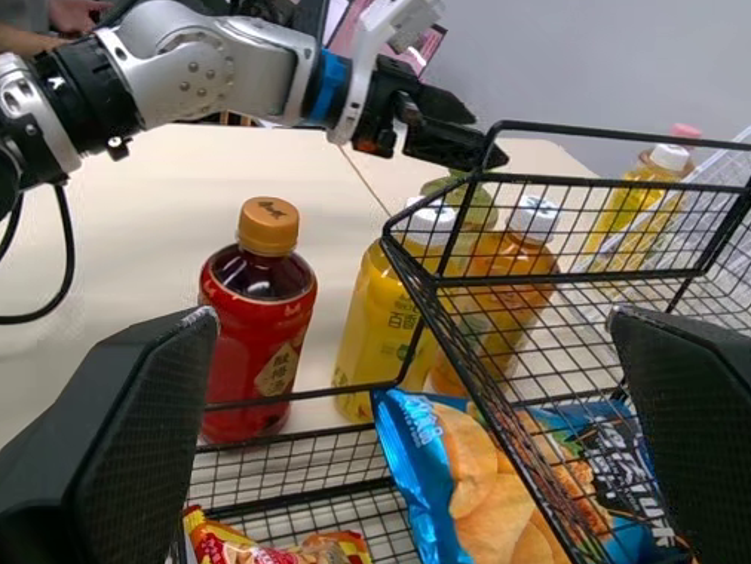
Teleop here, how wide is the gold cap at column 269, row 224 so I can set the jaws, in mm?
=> That'd be about 31 mm.
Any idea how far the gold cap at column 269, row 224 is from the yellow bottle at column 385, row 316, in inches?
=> My estimate is 3.6 in.
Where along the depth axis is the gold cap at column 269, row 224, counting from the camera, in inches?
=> I'd say 11.5 in.
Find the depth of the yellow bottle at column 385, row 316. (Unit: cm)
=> Approximately 34.2 cm.
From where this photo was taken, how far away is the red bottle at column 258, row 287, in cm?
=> It's roughly 30.2 cm from the lens.
